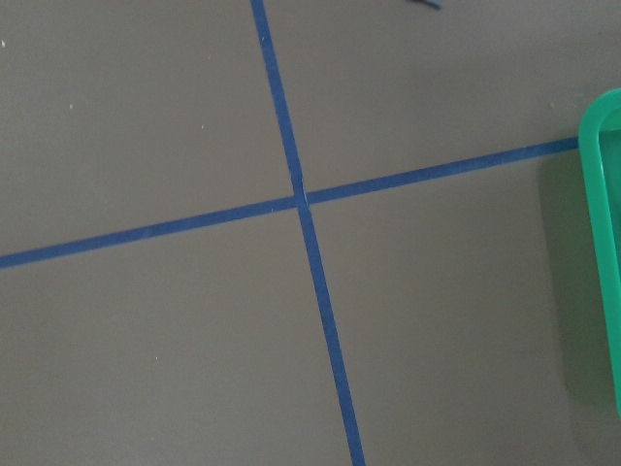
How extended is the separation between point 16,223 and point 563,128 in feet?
1.42

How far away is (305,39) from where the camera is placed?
13.88 inches

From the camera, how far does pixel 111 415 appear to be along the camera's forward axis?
0.35 metres

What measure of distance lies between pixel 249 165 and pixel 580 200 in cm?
25.8

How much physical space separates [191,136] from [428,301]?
0.736 ft

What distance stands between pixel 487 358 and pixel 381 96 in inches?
8.64

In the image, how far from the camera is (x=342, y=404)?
13.77 inches

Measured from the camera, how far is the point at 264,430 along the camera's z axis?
1.147 feet

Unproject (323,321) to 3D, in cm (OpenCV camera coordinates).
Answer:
(1.0, 6.7, 35.0)

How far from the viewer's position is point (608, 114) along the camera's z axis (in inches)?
12.53

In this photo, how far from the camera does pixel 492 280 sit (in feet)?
1.15

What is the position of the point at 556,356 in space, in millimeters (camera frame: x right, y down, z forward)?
(190, 94, 349)

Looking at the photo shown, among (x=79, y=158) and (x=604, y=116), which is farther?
(x=79, y=158)

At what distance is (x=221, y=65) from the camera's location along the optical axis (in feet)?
1.16

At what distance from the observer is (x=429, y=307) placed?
350 mm

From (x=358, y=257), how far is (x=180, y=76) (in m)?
0.20

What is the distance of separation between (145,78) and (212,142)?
0.238 feet

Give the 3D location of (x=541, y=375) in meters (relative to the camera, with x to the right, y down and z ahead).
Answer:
(0.179, 0.108, 0.349)

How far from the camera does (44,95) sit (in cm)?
35.2

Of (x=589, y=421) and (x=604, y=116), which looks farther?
(x=589, y=421)

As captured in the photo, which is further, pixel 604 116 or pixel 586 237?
pixel 586 237
